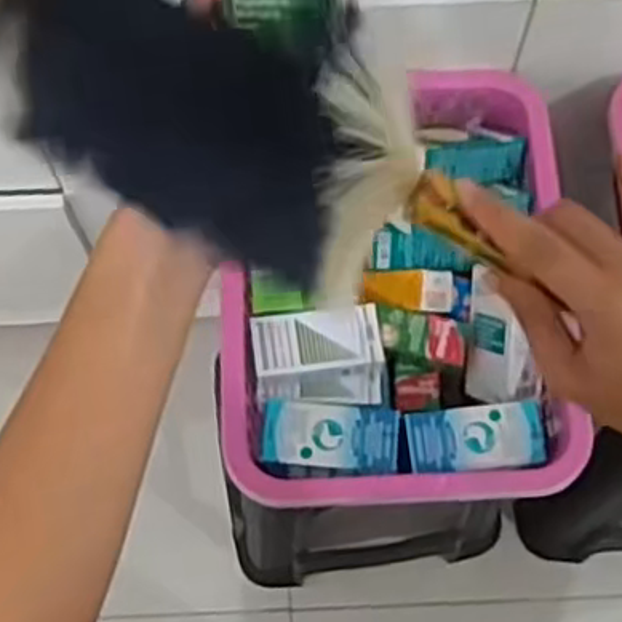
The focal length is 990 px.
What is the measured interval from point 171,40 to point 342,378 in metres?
0.528

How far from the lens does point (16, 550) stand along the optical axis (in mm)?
379

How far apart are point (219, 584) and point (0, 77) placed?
42.20 inches

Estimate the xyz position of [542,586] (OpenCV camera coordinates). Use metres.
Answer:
(0.328, 0.391, 1.373)

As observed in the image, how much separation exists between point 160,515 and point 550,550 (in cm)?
53.5

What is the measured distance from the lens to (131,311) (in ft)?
1.342

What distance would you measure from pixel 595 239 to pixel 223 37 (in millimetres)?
171

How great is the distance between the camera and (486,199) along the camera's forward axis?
407 mm

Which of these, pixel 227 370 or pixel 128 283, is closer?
pixel 128 283

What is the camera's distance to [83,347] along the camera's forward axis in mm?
406

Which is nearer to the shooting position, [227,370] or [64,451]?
[64,451]

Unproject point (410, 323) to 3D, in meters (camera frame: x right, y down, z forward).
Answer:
(0.092, 0.013, 0.915)

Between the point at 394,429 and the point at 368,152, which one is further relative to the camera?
the point at 394,429

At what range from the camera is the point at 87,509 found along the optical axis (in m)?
0.393

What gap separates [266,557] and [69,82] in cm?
97.1

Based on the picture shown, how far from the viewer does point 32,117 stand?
37.6 cm

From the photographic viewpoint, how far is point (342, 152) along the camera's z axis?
36.7 centimetres

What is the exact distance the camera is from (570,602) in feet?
4.464

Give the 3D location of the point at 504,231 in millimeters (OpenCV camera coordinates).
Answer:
(79, -32, 404)

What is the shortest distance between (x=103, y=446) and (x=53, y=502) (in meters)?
0.029

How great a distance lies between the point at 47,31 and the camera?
367 mm
